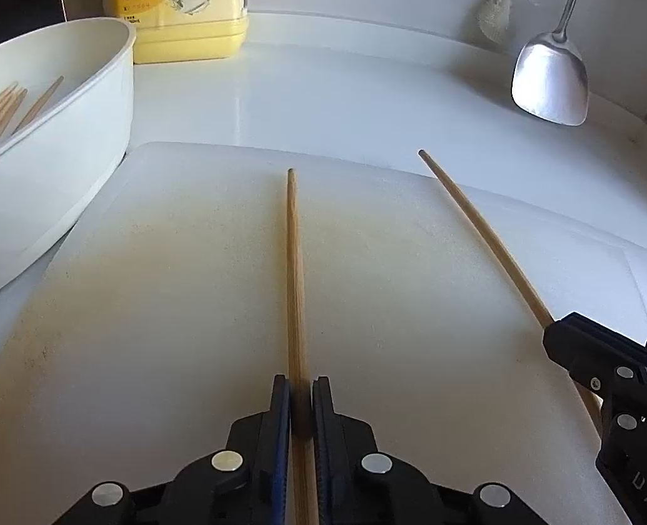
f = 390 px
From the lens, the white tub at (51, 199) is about one hundred forty-seven millimetres away.
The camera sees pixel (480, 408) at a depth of one hundred thirty-two millimetres.
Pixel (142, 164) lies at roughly two hundred seven millimetres from the camera.
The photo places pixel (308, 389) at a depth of one hundred twenty-eight millimetres.
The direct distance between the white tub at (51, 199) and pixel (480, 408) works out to two hundred nine millimetres.
